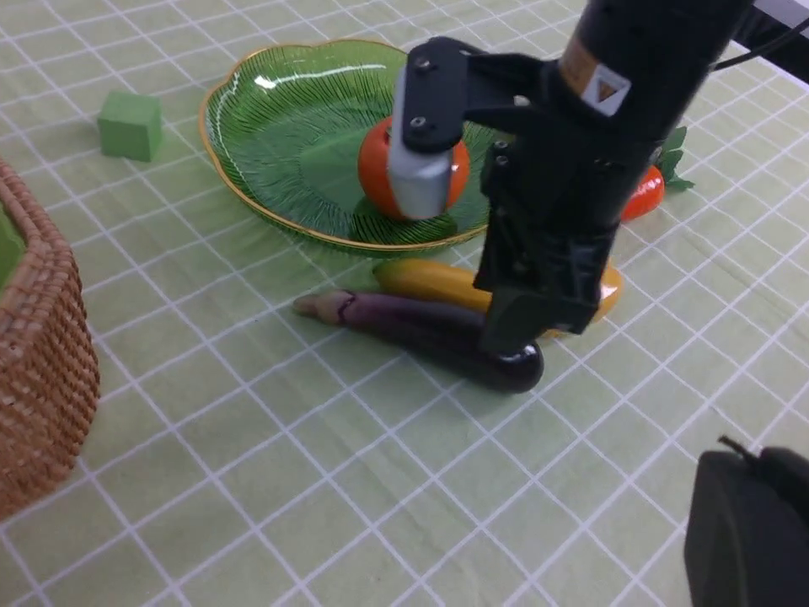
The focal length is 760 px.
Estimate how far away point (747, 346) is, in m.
0.601
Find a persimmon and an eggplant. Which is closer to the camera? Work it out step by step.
Persimmon: pixel (372, 158), depth ≈ 54.2 cm
Eggplant: pixel (436, 330), depth ≈ 48.3 cm
Depths: 48.3 < 54.2
Answer: eggplant
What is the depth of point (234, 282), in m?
0.533
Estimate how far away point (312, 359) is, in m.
0.502
